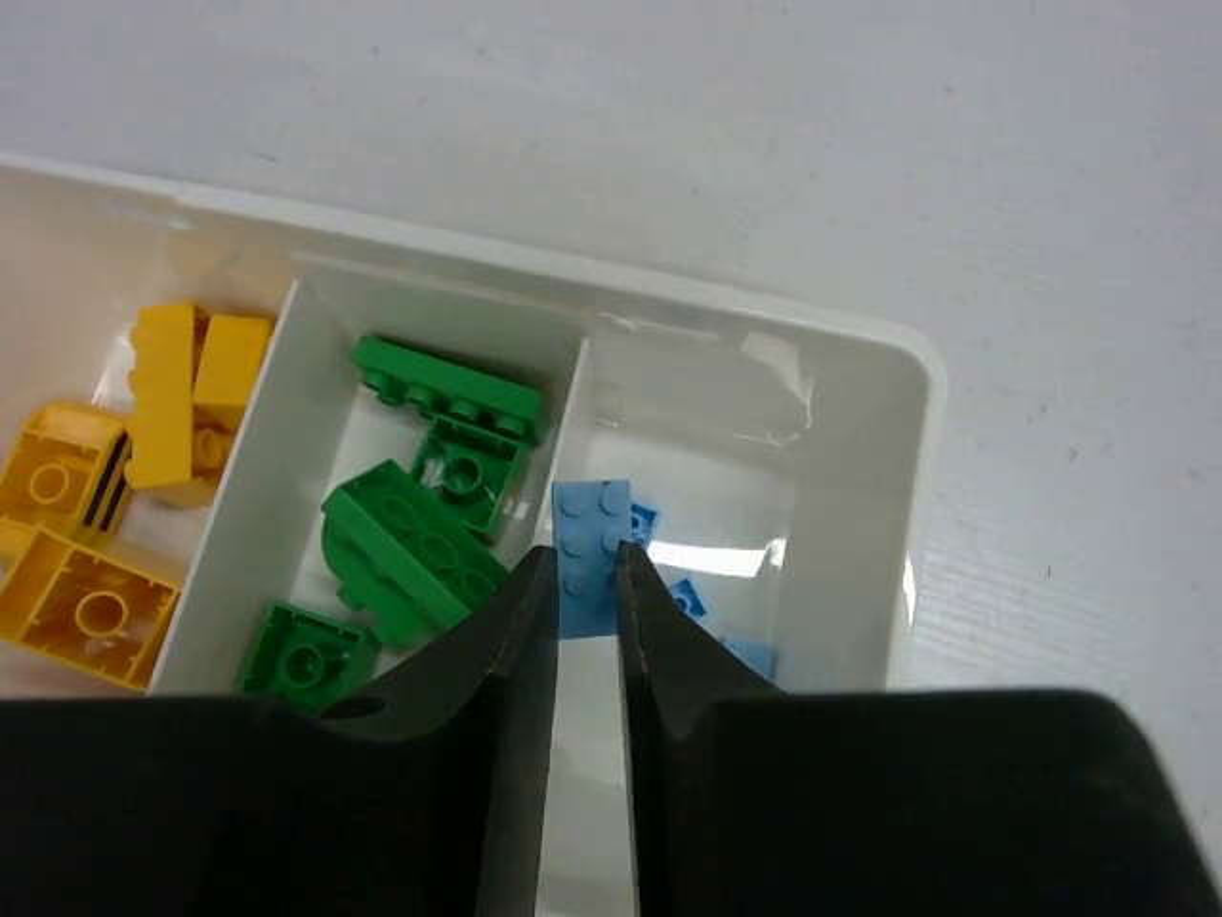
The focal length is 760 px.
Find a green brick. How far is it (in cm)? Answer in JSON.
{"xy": [405, 558], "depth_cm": 20.7}
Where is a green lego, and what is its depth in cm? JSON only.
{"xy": [447, 390], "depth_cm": 23.8}
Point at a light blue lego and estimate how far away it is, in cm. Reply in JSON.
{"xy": [592, 511], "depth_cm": 14.9}
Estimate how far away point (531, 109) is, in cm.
30.5
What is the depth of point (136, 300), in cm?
25.7
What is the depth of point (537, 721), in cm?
10.8
